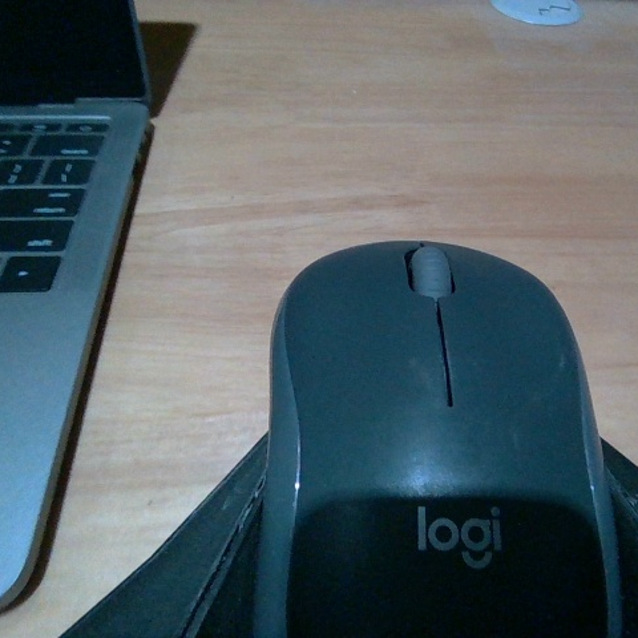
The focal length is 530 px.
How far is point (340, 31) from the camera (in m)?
0.336
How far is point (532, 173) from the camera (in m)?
0.255
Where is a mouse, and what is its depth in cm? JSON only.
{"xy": [437, 497], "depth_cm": 7.0}
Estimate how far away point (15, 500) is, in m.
0.122
